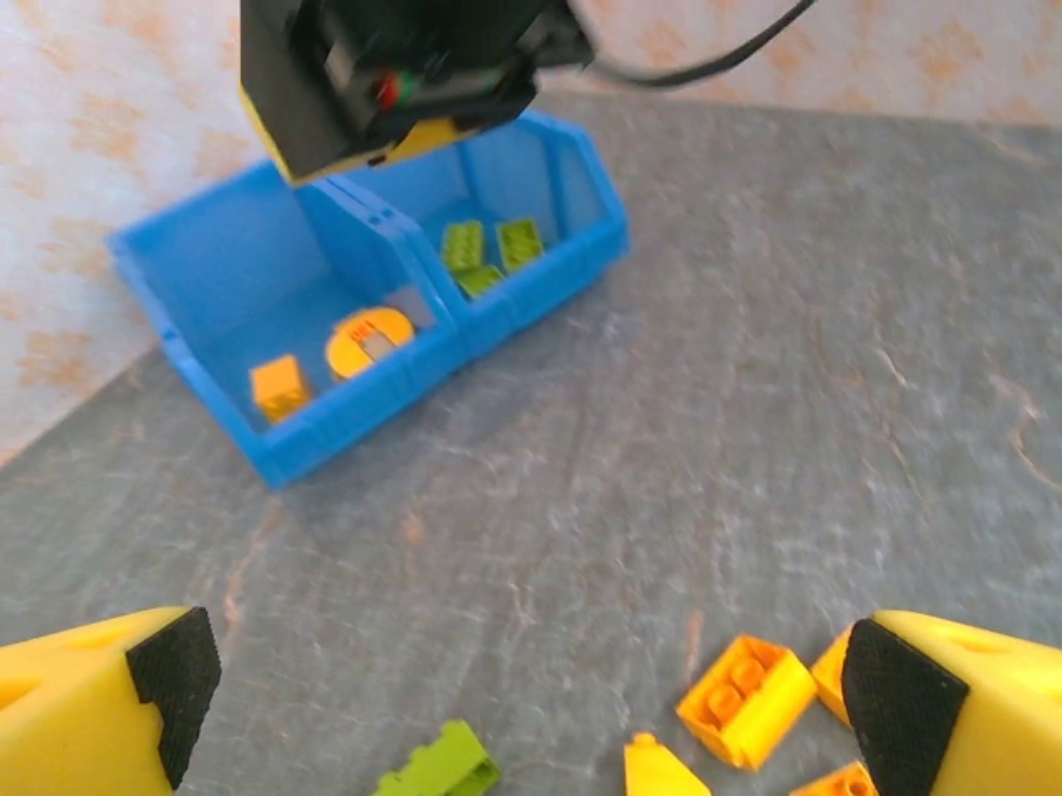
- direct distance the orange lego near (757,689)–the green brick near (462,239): 16.1 inches.
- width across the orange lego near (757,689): 2.0 inches.
